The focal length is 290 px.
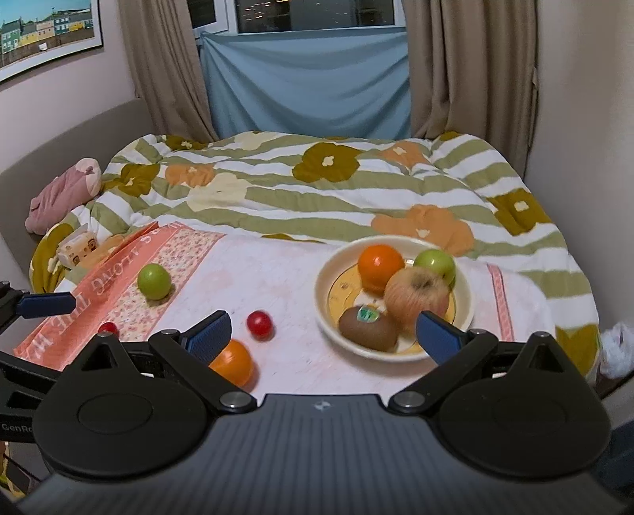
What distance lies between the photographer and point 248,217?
90.8 centimetres

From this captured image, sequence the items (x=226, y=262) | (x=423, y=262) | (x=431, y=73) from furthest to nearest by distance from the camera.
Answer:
(x=431, y=73) > (x=226, y=262) > (x=423, y=262)

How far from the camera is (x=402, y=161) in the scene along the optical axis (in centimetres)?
109.3

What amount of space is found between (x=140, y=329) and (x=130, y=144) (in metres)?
1.272

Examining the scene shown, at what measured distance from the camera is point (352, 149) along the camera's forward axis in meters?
1.070

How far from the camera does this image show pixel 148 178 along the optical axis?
41.85 inches

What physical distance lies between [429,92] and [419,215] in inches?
26.83

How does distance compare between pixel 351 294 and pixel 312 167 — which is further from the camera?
pixel 312 167

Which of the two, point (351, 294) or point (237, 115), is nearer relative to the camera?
point (351, 294)

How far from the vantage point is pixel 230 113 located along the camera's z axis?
5.222 ft

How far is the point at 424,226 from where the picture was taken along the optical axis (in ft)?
2.547

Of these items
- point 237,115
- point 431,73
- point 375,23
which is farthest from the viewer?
point 237,115

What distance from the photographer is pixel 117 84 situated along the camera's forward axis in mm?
1239

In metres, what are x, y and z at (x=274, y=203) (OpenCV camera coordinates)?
(-0.149, -0.130, 0.929)

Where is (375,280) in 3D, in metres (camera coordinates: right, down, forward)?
(0.065, 0.044, 0.353)

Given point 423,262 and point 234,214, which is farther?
point 234,214

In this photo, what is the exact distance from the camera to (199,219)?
3.048ft

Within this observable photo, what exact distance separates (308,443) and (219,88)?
72.24 inches

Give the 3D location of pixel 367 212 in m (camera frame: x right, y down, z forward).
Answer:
(0.135, -0.090, 0.844)

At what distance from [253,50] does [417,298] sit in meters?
1.598

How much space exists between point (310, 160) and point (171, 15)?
3.847 feet

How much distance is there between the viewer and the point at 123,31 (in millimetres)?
1105

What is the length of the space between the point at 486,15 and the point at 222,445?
4.913 ft
